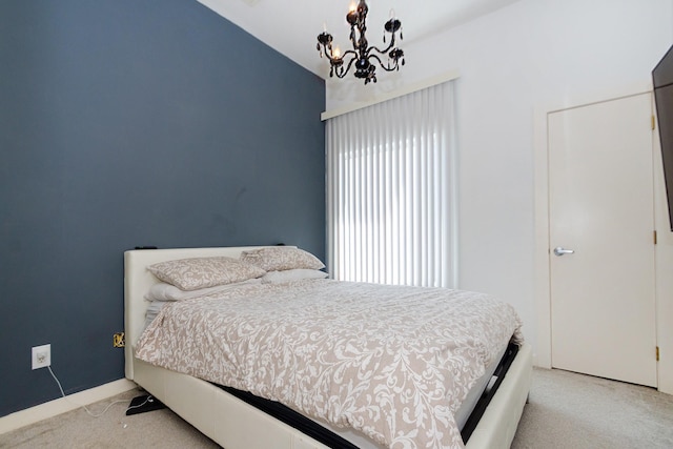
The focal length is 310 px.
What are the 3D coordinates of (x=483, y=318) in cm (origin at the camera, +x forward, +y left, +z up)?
(145, -69, -44)

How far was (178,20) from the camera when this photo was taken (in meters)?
2.53

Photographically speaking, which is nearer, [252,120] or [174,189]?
[174,189]

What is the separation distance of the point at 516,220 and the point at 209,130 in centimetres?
279

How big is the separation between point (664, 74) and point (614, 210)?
918 mm

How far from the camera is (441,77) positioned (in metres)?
2.99

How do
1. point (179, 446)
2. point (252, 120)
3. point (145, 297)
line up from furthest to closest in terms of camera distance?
1. point (252, 120)
2. point (145, 297)
3. point (179, 446)

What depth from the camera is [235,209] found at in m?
2.89

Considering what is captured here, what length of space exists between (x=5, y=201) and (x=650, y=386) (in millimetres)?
4210

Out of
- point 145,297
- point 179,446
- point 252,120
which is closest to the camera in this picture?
point 179,446

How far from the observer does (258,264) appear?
2.51 meters

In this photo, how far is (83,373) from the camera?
1954 millimetres

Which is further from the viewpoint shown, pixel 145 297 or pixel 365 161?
pixel 365 161

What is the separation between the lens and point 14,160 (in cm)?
174

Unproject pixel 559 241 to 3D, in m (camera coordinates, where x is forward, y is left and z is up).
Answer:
(2.48, -1.79, -0.14)

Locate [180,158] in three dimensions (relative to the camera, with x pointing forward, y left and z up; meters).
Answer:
(2.52, 1.27, 0.54)

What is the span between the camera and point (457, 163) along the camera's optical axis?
9.71 ft

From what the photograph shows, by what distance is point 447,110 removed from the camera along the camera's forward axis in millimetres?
3004

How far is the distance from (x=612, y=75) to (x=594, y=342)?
6.59ft

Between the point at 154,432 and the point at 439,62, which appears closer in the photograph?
the point at 154,432

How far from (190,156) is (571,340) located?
3.40m

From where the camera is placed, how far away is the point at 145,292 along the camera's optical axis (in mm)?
2113

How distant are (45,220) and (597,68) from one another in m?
3.94
